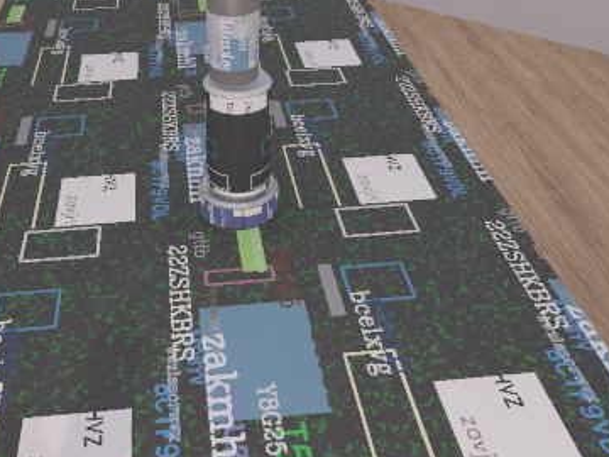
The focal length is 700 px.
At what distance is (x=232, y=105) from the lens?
63.9cm

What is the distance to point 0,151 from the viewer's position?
0.823 metres

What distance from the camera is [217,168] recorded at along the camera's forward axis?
691mm

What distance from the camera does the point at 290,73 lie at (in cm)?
100.8

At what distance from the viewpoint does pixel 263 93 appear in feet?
2.117

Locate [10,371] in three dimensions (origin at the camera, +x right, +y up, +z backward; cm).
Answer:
(-24.7, -12.0, -56.9)

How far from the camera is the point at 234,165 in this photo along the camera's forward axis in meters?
0.681

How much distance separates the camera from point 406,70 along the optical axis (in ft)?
3.370

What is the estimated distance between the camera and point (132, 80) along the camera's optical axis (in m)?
0.977

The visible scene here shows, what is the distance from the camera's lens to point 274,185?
0.735 m

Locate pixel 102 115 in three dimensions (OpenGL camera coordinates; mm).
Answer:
(-267, 150, -897)
